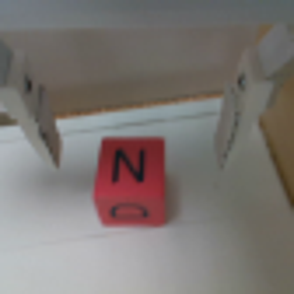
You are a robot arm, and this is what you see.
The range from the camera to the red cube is 193 millimeters.
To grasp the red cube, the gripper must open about 35 millimeters.
